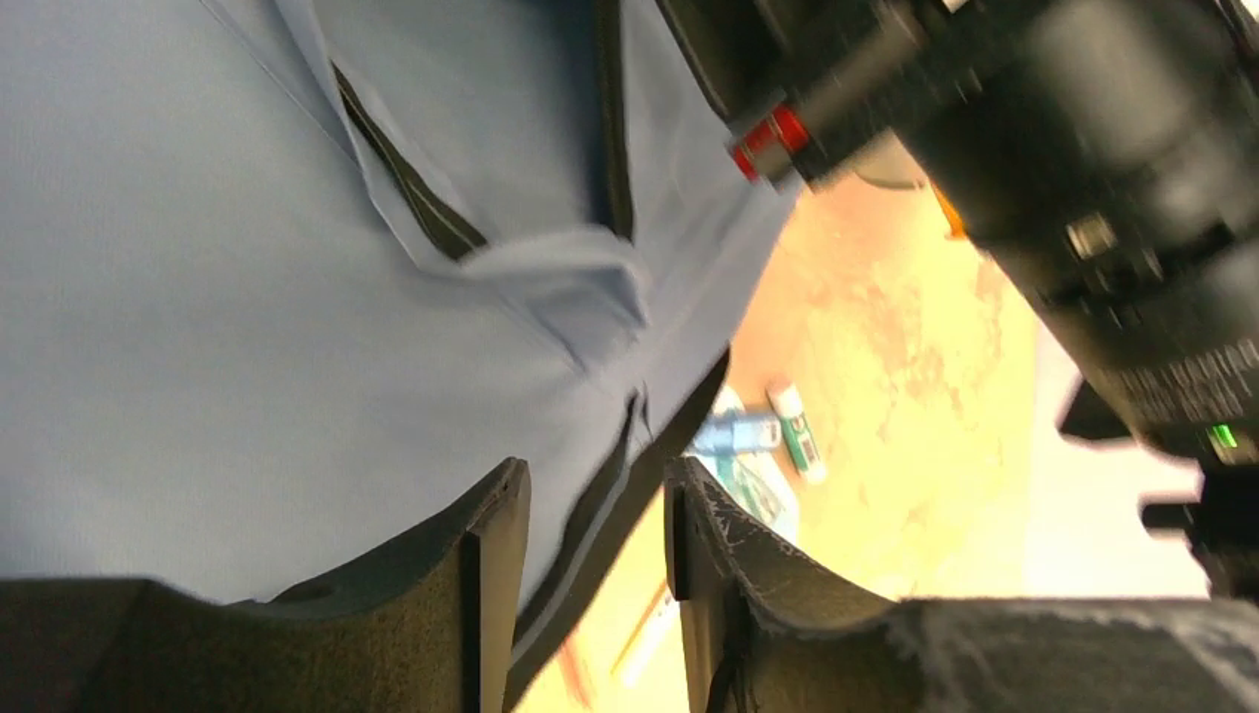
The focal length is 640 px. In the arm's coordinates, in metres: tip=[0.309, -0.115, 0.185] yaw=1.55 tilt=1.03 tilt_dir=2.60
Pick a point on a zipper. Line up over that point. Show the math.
Zipper: pixel (452, 233)
Spot straight below the gripper: (425, 432)
Gap right in the image ≈ 0.008 m
Gap up in the image ≈ 0.072 m
Image right, in the arm's axes = (cos(yaw), sin(yaw)) = (cos(1.55), sin(1.55)) = (0.021, 1.000)
Image up, in the arm's axes = (-sin(yaw), cos(yaw)) = (-1.000, 0.021)
Move = gap right × image right + gap up × image up = 0.008 × (0.021, 1.000) + 0.072 × (-1.000, 0.021) = (-0.072, 0.010) m
Goal = tip + move = (0.309, -0.115) + (-0.072, 0.010) = (0.237, -0.105) m
Distance to move = √((-0.072)² + 0.010²) = 0.073 m
Lined up before moving (within 0.02 m)? 0.073 ≥ 0.02, so no
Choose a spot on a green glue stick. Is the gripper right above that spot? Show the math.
Green glue stick: pixel (784, 397)
Spot straight below the gripper: (425, 432)
Gap right in the image ≈ 0.276 m
Gap up in the image ≈ 0.004 m
Image right, in the arm's axes = (cos(yaw), sin(yaw)) = (cos(1.55), sin(1.55)) = (0.021, 1.000)
Image up, in the arm's axes = (-sin(yaw), cos(yaw)) = (-1.000, 0.021)
Move = gap right × image right + gap up × image up = 0.276 × (0.021, 1.000) + 0.004 × (-1.000, 0.021) = (0.002, 0.276) m
Goal = tip + move = (0.309, -0.115) + (0.002, 0.276) = (0.311, 0.161) m
Distance to move = √(0.002² + 0.276²) = 0.276 m
Lined up (within 0.02 m)? 0.276 ≥ 0.02, so no
